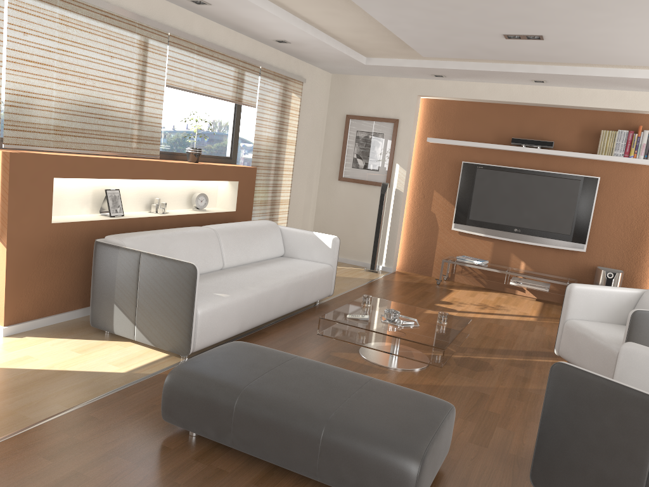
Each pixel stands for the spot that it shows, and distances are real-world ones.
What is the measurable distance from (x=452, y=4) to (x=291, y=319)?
275cm

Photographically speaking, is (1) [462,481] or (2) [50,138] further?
(2) [50,138]

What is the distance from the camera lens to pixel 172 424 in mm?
2828

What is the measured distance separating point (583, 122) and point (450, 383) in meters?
4.23

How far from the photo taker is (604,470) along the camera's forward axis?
231cm

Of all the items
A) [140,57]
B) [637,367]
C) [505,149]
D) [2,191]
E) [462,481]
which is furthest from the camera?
[505,149]

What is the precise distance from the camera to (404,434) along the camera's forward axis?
2.31m

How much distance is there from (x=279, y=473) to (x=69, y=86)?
2.99 meters

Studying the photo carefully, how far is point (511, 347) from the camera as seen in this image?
4805mm

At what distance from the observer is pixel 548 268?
687 cm

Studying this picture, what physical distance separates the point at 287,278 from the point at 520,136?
3.83 meters

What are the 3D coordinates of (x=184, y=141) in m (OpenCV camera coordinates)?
(-1.37, -1.00, 5.51)

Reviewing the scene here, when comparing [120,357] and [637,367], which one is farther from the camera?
[120,357]

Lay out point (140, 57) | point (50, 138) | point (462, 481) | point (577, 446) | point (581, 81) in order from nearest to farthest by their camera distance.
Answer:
point (577, 446), point (462, 481), point (50, 138), point (140, 57), point (581, 81)

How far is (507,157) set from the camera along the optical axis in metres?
6.96

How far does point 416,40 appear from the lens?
494 cm

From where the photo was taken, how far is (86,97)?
13.3 feet

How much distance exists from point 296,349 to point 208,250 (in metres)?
1.13

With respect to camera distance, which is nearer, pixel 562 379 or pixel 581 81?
pixel 562 379

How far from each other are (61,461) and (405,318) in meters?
2.51

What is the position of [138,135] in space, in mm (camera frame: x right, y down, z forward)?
(-1516, -881, 4582)

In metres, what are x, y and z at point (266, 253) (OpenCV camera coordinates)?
(-0.55, 0.10, 5.37)

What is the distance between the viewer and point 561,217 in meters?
6.68
